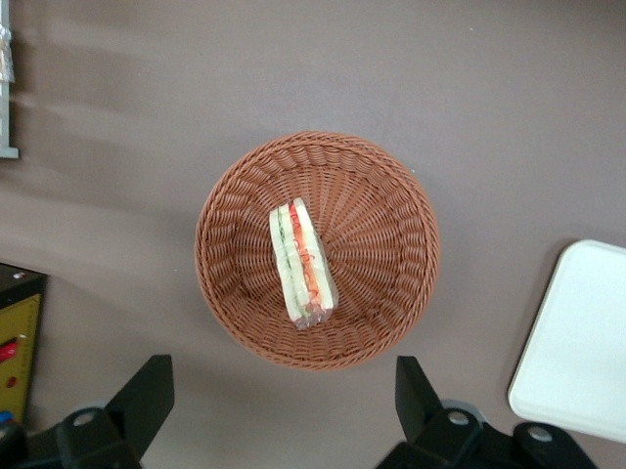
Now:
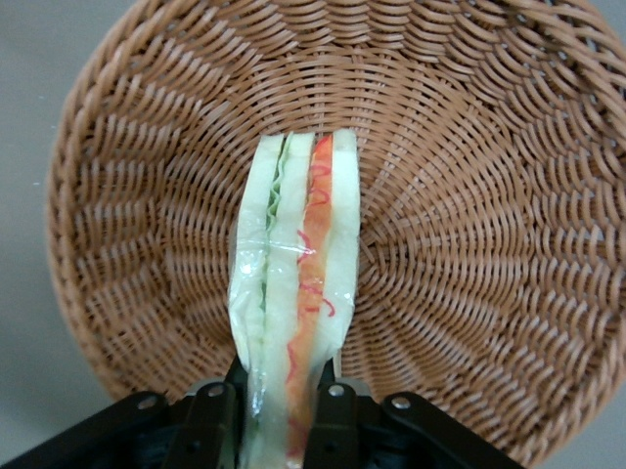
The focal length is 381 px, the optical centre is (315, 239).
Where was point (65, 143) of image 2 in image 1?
[199, 245]
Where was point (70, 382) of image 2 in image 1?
[214, 364]
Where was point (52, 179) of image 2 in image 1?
[197, 260]
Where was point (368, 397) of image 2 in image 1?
on the gripper
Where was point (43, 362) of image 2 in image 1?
[198, 358]
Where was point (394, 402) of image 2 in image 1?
on the gripper
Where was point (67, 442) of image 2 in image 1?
on the gripper
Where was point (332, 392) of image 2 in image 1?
on the gripper
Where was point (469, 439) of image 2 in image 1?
on the gripper
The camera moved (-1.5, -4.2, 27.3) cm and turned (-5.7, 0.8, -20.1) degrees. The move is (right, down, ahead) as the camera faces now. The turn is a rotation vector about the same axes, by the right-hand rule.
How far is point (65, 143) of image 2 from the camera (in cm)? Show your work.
Same point in image 1: (199, 245)
Lens distortion: small
Corrected for the turn = (199, 245) rotated by (5.7, -0.8, 20.1) degrees = (204, 166)
Disparity in x = 204 - 65 = 139 px
Pixels from centre = 204 - 315 = -111 px
Depth = (focal length * move right - pixels from centre * move ahead) / disparity = (381 * (-1.5) - (-111) * 27.3) / 139 = (-571.5 - (-3030.3)) / 139 = 2458.8 / 139 = 17.7 cm
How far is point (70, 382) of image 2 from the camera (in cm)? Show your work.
Same point in image 1: (214, 364)
Lens distortion: small
Corrected for the turn = (214, 364) rotated by (5.7, -0.8, 20.1) degrees = (181, 282)
Disparity in x = 181 - 70 = 111 px
Pixels from centre = 181 - 315 = -134 px
Depth = (focal length * move right - pixels from centre * move ahead) / disparity = (381 * (-1.5) - (-134) * 27.3) / 111 = (-571.5 - (-3658.2)) / 111 = 3086.7 / 111 = 27.8 cm
